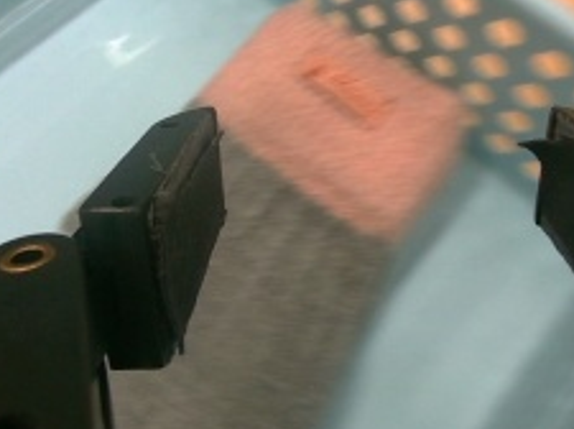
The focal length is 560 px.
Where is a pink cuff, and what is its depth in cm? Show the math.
Location: (340, 121)
Opposite edges: (246, 45), (434, 186)
Apparent size = √((434 − 246)² + (186 − 45)²) = 235 px
Physical size ≈ 7.2 cm
Distance from the camera = focal length × physical size / apparent size = 560 × 7.2 / 235 = 17.2 cm
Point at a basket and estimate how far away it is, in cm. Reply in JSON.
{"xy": [468, 16], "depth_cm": 16.6}
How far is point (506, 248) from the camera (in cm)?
19.6
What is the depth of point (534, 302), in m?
0.189
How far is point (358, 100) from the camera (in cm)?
16.7
